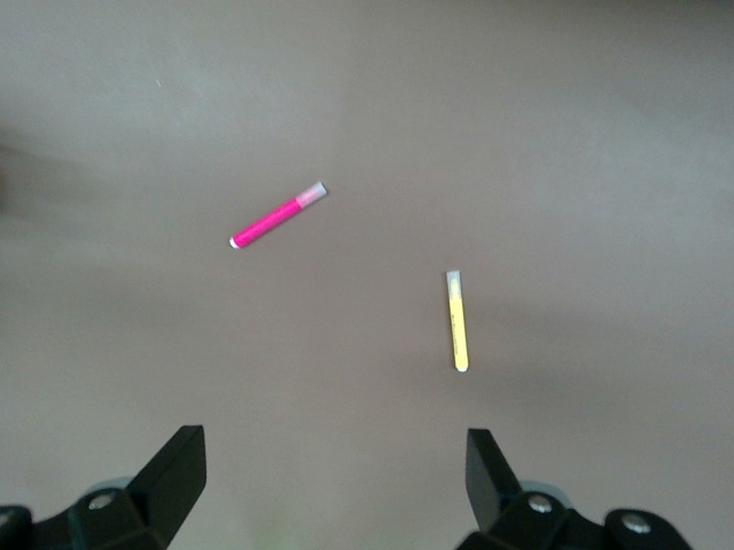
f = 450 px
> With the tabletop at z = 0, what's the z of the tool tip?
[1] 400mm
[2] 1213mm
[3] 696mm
1
